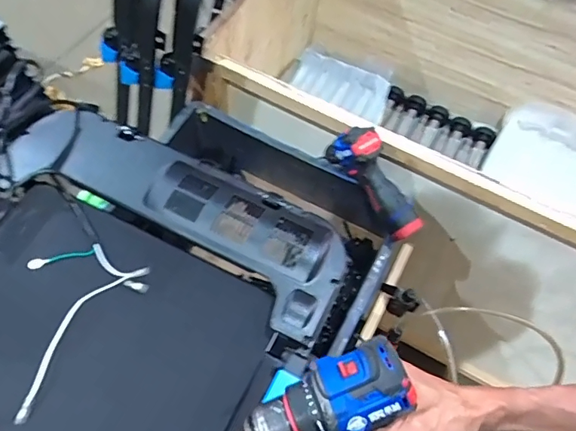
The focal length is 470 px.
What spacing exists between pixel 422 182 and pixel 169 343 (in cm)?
54.7

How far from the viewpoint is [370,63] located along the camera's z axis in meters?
1.483

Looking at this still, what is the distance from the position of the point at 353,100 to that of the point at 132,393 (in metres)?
1.160

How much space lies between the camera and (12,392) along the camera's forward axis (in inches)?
19.89

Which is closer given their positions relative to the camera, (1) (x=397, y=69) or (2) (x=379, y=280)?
(2) (x=379, y=280)

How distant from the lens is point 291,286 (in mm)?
571

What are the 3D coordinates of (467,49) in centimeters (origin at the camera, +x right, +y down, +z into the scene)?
(50.3, -46.7, 133.1)

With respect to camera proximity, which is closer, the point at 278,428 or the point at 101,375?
the point at 278,428

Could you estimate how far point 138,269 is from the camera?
577 millimetres

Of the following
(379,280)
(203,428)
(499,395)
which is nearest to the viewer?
(499,395)

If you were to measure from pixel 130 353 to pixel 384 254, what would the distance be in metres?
0.452

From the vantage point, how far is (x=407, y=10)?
4.168 feet

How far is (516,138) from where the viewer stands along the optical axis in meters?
1.356

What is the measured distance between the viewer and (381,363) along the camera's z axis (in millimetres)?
375

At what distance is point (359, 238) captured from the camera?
0.989 metres

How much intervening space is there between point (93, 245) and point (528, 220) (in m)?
0.686

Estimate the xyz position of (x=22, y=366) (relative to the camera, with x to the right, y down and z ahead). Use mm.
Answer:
(-291, 165, 519)

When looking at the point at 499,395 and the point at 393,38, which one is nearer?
the point at 499,395

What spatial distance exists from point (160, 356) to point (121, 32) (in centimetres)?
59.2

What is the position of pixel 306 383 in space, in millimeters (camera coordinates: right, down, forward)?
(15, 137, 387)

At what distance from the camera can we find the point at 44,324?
54.1 cm

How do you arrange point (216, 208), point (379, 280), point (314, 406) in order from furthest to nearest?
1. point (379, 280)
2. point (216, 208)
3. point (314, 406)

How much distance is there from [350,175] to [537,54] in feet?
2.543
